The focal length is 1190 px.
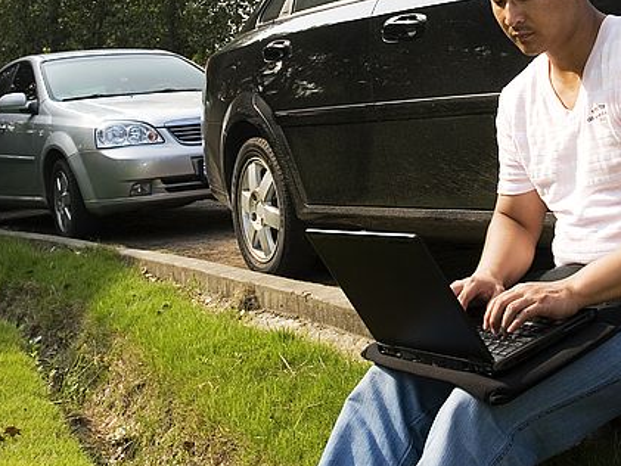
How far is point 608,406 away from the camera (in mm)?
2551

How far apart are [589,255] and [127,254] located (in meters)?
4.62

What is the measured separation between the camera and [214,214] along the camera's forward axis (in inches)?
416

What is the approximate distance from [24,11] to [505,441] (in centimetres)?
3589

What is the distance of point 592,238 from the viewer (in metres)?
2.71

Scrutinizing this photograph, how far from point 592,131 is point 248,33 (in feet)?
12.1

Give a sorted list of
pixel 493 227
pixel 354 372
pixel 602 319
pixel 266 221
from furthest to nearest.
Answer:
1. pixel 266 221
2. pixel 354 372
3. pixel 493 227
4. pixel 602 319

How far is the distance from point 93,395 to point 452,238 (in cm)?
173

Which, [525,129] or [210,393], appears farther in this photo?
[210,393]

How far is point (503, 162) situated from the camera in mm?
3070

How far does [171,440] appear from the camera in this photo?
429 centimetres

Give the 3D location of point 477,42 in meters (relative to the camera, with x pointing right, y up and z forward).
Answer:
(0.57, 0.65, 4.02)

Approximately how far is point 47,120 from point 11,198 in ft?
4.52

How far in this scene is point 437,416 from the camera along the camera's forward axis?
2.46 meters

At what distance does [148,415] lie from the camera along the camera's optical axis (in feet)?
15.2

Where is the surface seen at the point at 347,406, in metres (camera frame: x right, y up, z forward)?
(0.08, -0.38, 2.71)

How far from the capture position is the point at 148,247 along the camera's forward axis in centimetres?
860

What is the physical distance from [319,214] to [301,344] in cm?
110

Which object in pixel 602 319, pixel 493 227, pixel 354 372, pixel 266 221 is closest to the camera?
pixel 602 319

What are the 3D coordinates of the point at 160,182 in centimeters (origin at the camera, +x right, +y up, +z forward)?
(-110, 38, 897)

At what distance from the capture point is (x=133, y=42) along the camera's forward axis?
3591cm

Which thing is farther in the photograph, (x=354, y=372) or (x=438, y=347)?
(x=354, y=372)

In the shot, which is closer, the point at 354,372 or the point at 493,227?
the point at 493,227
